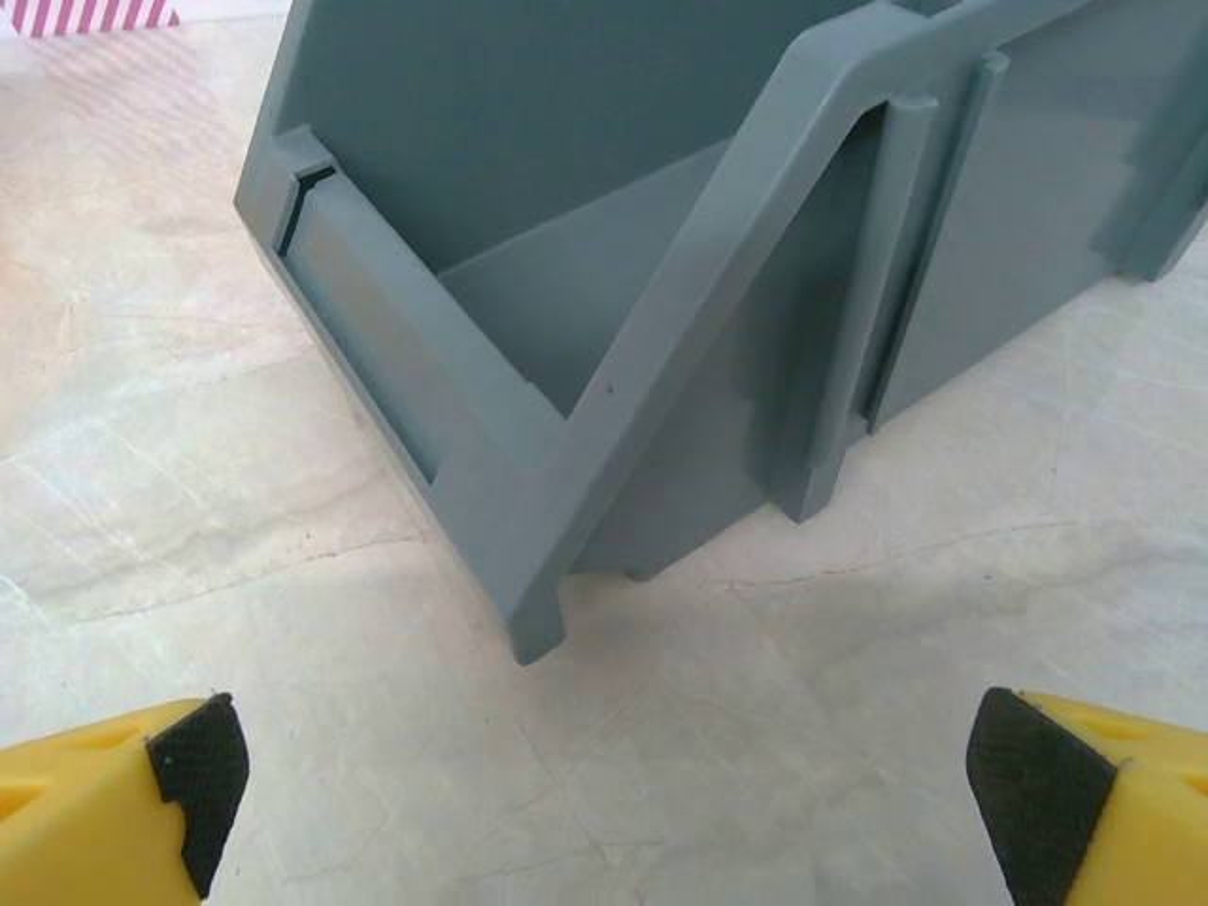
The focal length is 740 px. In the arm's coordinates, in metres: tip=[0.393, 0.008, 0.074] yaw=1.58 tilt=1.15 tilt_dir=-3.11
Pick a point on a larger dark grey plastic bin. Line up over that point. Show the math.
Larger dark grey plastic bin: at (623, 255)
Going straight down, the gripper lands at: (625, 845)
Error right in the picture ≈ 0.004 m
Error up in the picture ≈ 0.173 m
Picture right, in the arm's axes = (cos(yaw), sin(yaw)) = (cos(1.58), sin(1.58)) = (-0.009, 1.000)
Picture up, in the arm's axes = (-sin(yaw), cos(yaw)) = (-1.000, -0.009)
Move = error right × picture right + error up × picture up = 0.004 × (-0.009, 1.000) + 0.173 × (-1.000, -0.009) = (-0.173, 0.002) m
Goal = tip + move = (0.393, 0.008) + (-0.173, 0.002) = (0.220, 0.010) m
Length of the move = √((-0.173)² + 0.002²) = 0.173 m
Already lined up (within 0.02 m)? 0.173 ≥ 0.02, so no
